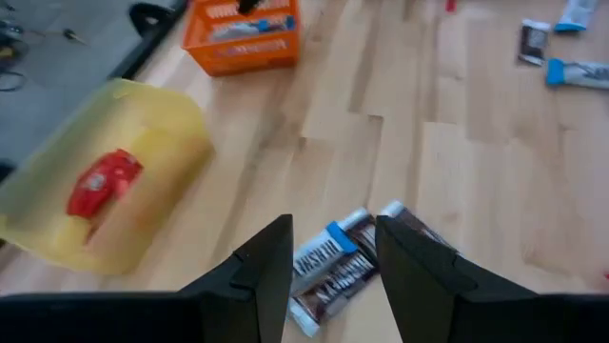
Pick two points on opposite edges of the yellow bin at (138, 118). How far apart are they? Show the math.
True span ≈ 14.1 cm
Edges: (51, 138), (166, 216)
Span in pixels = √((166 - 51)² + (216 - 138)²) = 139 px
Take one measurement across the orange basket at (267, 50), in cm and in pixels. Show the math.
True span ≈ 14.8 cm
Edges: (184, 38), (298, 38)
Span in pixels = 298 - 184 = 114 px
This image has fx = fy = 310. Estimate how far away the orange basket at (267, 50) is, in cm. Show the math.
Distance = focal length · true span / span in pixels = 310 · 14.8 / 114 = 40.2 cm
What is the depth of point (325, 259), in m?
0.259
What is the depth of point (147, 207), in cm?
28.3
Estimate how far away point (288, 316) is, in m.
0.249
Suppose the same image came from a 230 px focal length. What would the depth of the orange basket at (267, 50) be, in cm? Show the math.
Distance = focal length · true span / span in pixels = 230 · 14.8 / 114 = 29.9 cm
